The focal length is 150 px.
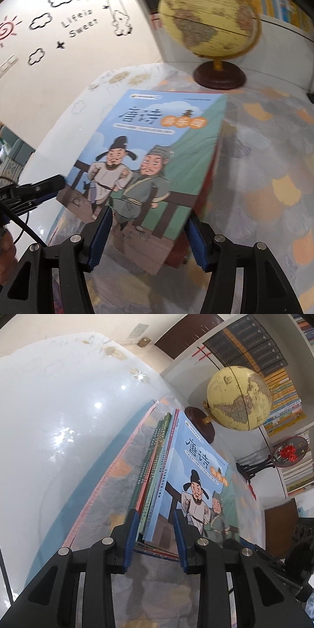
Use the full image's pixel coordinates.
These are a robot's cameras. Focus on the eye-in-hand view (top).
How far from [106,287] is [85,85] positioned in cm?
156.0

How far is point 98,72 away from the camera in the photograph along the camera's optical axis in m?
1.31

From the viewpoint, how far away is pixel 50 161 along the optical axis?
336 mm

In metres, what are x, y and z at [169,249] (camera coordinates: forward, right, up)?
(0.099, 0.011, -0.071)

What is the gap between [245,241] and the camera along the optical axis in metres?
0.13

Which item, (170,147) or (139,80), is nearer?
(170,147)

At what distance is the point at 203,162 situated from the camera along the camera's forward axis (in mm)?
132

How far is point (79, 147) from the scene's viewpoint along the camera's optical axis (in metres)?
0.32

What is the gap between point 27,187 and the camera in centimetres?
11.2

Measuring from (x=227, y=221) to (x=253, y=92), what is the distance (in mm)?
272

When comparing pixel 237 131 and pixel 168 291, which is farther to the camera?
pixel 237 131

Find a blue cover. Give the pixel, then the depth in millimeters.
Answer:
(152,145), 163 millimeters

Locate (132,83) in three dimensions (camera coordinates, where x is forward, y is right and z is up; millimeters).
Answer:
(410, -69, 225)

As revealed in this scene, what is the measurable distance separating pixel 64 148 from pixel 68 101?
3.656 ft

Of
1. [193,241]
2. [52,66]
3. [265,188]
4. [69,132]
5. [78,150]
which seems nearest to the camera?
[193,241]

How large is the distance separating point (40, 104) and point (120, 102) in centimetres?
121.8

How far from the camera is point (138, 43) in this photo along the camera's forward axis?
160.2 cm

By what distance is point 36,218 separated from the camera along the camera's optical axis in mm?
242
